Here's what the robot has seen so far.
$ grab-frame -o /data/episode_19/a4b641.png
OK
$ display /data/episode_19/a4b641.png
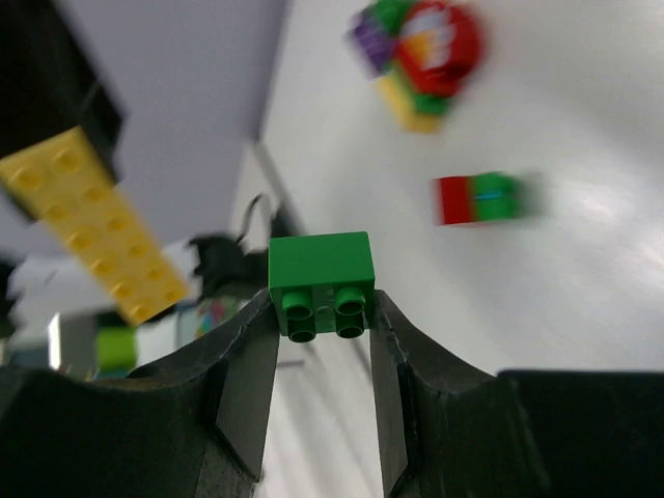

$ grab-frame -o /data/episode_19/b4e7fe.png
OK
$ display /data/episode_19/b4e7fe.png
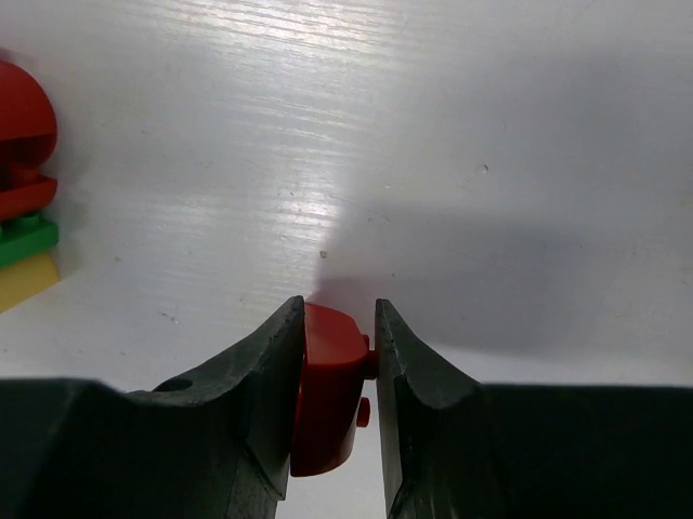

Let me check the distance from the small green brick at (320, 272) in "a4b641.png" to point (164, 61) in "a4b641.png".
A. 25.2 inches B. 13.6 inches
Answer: A
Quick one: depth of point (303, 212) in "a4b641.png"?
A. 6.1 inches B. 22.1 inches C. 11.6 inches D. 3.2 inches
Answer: B
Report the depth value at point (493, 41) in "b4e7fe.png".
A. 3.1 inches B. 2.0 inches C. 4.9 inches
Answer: C
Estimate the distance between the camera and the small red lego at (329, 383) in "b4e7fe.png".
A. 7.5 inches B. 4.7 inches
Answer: B
